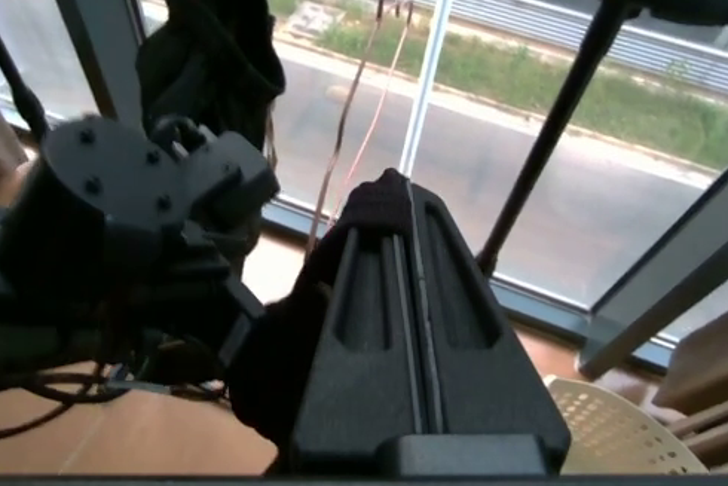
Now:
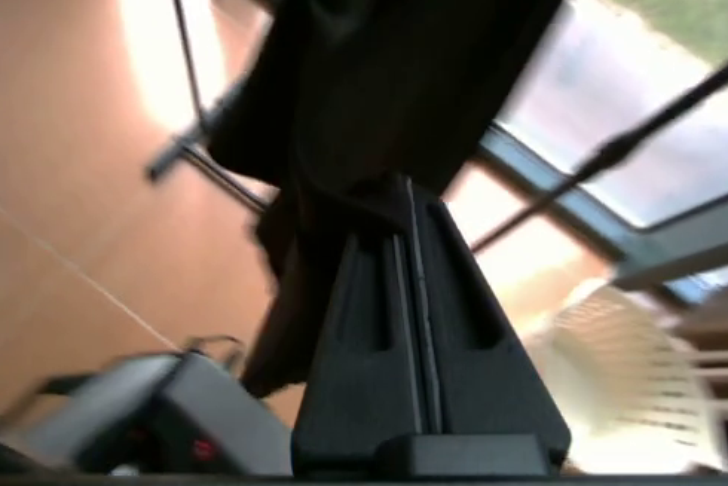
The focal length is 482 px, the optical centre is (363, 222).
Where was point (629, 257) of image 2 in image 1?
[589, 340]
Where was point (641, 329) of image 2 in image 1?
[618, 411]
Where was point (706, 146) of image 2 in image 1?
[603, 223]
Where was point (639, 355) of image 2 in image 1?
[630, 439]
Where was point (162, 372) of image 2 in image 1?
out of view
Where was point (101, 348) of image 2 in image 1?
out of view
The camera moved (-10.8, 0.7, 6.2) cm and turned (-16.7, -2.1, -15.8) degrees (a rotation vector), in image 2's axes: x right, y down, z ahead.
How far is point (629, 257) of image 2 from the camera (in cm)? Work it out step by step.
In image 1: (589, 340)
Lens distortion: small
Corrected for the turn = (589, 340) rotated by (16.7, 2.1, 15.8) degrees = (579, 257)
Shift in x = 579 - 629 = -50 px
Pixels from centre = 579 - 363 = 216 px
Depth = (focal length × move right - pixels from centre × move ahead) / shift = (482 × (-10.8) - 216 × 6.2) / (-50) = (-5205.6 - 1339.2) / (-50) = -6544.8 / (-50) = 130.9 cm
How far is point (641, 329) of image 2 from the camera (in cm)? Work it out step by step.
In image 1: (618, 411)
Lens distortion: small
Corrected for the turn = (618, 411) rotated by (16.7, 2.1, 15.8) degrees = (579, 324)
Shift in x = 579 - 641 = -62 px
Pixels from centre = 579 - 363 = 216 px
Depth = (focal length × move right - pixels from centre × move ahead) / shift = (482 × (-10.8) - 216 × 6.2) / (-62) = (-5205.6 - 1339.2) / (-62) = -6544.8 / (-62) = 105.6 cm
